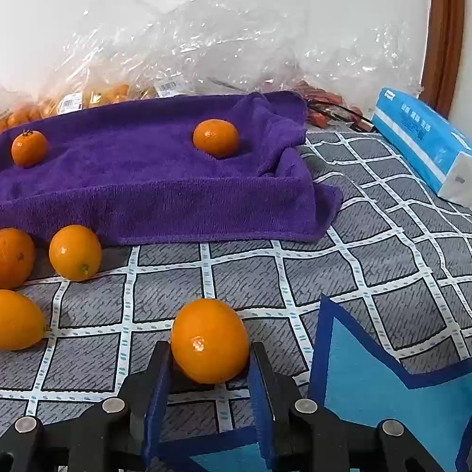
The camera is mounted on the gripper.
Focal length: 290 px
If the gripper traveled in a straight line from the camera to each object, which trip would be shorter, the blue tissue pack located at (448, 161) or the orange located at (208, 337)?
The orange.

To grab the orange located at (208, 337) from the side while staying clear of the blue tissue pack located at (448, 161), approach from its right or left side, camera's view?
Left.

If a laser pointer held at the orange located at (208, 337) put its dot on the blue tissue pack located at (448, 161), in which direction across the image was it shining, right or left?
Right.

Would shoving the purple towel located at (123, 172) leftward bring it closer to the middle of the picture?
No.

